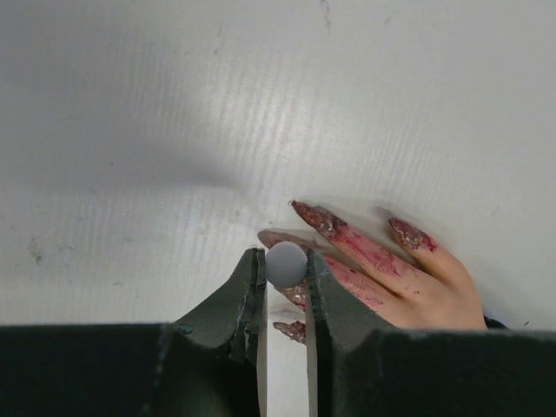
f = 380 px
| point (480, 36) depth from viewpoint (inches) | 7.8 |
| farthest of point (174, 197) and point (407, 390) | point (174, 197) |
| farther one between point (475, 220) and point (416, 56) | point (475, 220) |
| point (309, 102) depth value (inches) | 7.2 |
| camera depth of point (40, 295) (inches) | 7.0 |
